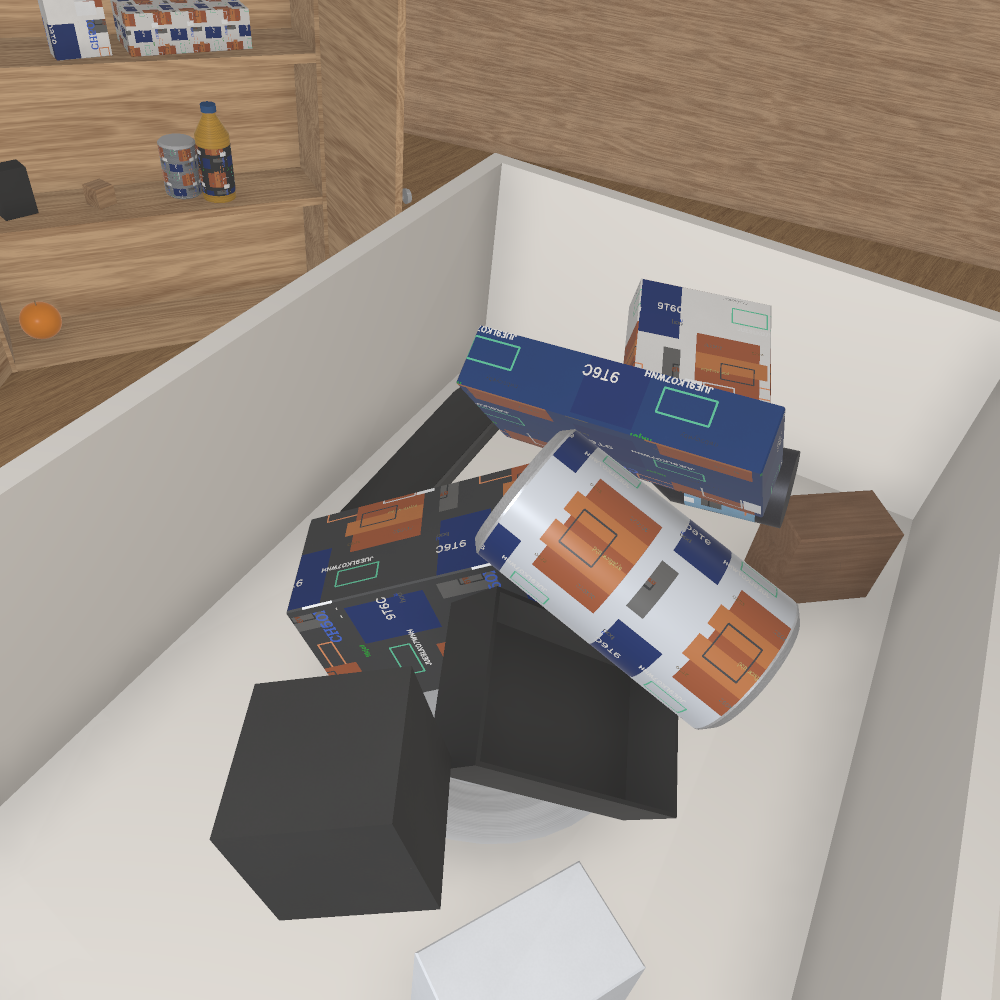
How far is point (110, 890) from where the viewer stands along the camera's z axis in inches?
15.70

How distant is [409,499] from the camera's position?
445 millimetres

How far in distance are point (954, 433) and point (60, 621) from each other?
0.565m

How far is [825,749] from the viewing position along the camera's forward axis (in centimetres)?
49.2

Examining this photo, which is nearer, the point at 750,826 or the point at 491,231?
the point at 750,826

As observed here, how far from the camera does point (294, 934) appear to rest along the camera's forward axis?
39.3cm

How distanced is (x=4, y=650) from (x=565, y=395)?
29.2 cm

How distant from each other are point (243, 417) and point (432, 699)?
0.626 feet

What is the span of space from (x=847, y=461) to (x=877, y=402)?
0.183ft

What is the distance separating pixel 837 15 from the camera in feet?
7.640

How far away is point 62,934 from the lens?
0.383 m

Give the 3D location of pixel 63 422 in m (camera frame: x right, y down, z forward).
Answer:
(-0.872, -0.155, 1.701)

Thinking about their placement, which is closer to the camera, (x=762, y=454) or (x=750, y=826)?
(x=762, y=454)

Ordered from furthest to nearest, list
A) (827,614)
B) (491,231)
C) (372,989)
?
(491,231) > (827,614) > (372,989)

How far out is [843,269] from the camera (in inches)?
22.22

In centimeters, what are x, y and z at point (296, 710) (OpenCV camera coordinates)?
(-7.2, 7.4, 30.1)

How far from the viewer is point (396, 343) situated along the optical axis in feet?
1.967

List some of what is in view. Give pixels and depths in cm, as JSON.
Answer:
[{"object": "block", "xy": [826, 546], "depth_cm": 53.0}]
